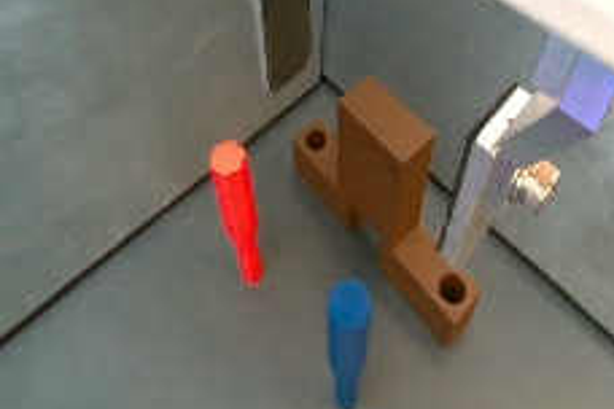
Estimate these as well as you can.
Input: Which one is more in the foreground, the blue peg seen at 348,340 or the red peg seen at 238,211?
A: the blue peg
B: the red peg
Output: A
Input: What would a ruler say the red peg seen at 238,211 is, lengthwise?
A: 3.9 inches
B: 8.0 inches
Output: A
Input: Please work out how wide the red peg seen at 238,211 is.
A: 0.9 inches
B: 1.6 inches
Output: A
Input: how far the red peg seen at 238,211 from the blue peg seen at 348,340
A: 2.0 inches
B: 1.0 inches
C: 4.1 inches
Output: C
